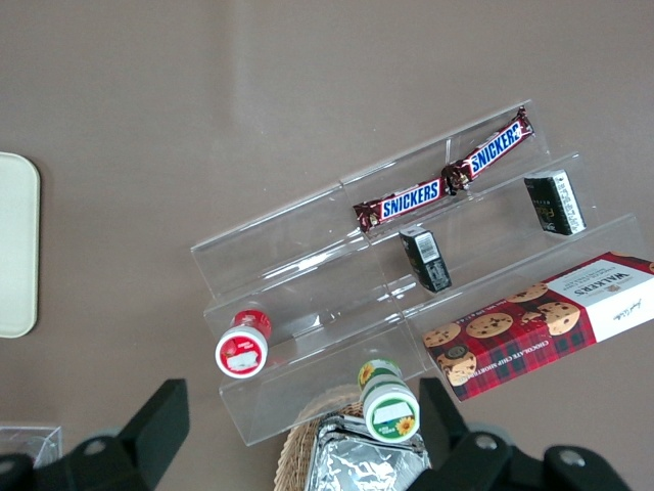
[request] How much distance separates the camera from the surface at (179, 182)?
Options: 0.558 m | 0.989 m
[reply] 0.558 m
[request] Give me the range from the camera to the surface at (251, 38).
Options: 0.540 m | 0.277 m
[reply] 0.540 m
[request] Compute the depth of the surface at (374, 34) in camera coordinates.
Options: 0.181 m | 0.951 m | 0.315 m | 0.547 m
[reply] 0.547 m
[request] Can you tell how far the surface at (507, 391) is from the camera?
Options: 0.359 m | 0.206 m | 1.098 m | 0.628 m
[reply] 0.628 m
